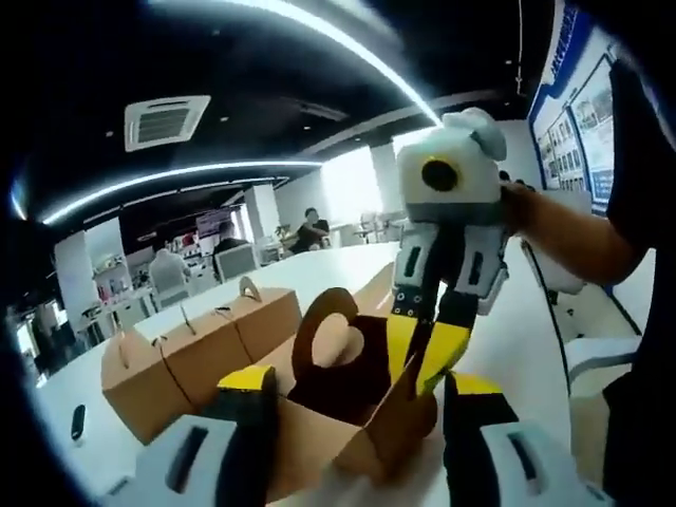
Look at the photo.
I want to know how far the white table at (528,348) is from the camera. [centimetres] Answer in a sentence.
Its depth is about 18 cm.
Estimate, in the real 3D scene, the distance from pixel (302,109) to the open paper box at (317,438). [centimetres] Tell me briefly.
Roughly 360 cm.
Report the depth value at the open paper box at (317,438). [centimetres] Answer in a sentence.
Its depth is about 7 cm.
